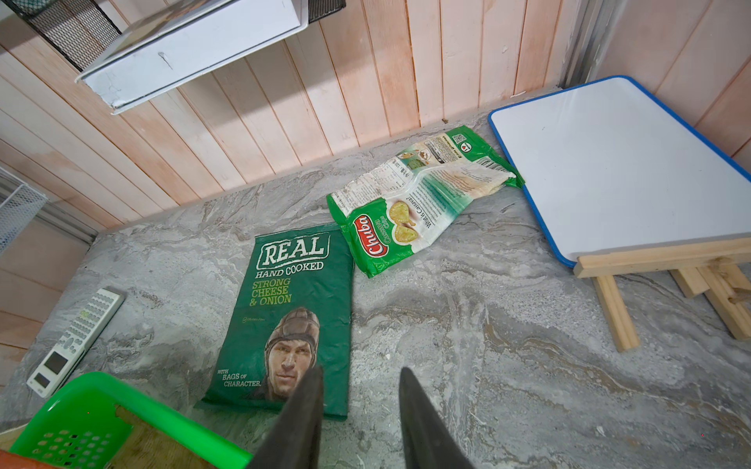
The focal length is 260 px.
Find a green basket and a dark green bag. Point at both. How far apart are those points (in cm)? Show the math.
Green basket: pixel (74, 434), depth ≈ 32.1 cm
Dark green bag: pixel (288, 333), depth ≈ 36.2 cm
Difference across the image ≈ 27.0 cm
Depth difference = 36.2 − 32.1 = 4.1 cm
Total distance = √(difference across the image² + depth difference²) = √(27.0² + 4.1²) = 27.3 cm
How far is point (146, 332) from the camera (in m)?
0.45
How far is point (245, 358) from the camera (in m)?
0.35
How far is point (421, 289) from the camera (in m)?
0.35
